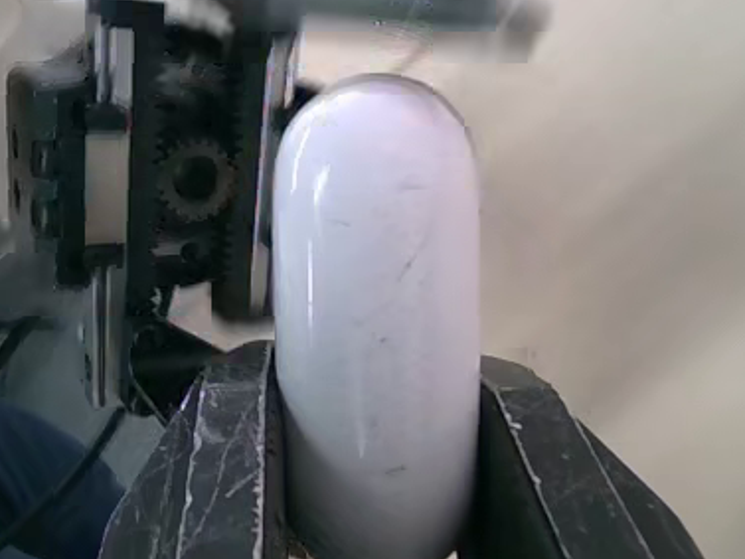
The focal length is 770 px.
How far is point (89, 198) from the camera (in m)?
0.133
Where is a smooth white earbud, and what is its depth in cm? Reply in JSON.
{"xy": [374, 245], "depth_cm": 7.1}
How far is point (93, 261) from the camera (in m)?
0.139
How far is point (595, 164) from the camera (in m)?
0.208
